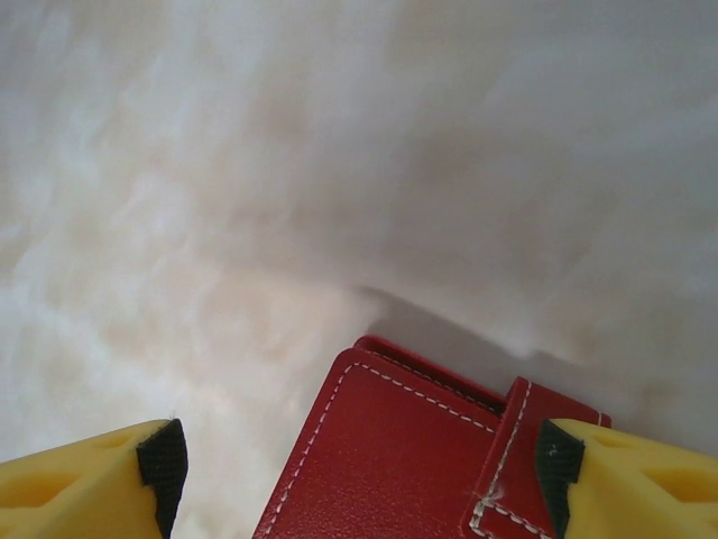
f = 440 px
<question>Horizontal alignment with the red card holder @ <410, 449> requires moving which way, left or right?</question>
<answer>Right.</answer>
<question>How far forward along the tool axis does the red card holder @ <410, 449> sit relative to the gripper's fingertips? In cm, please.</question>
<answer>0.7 cm.</answer>
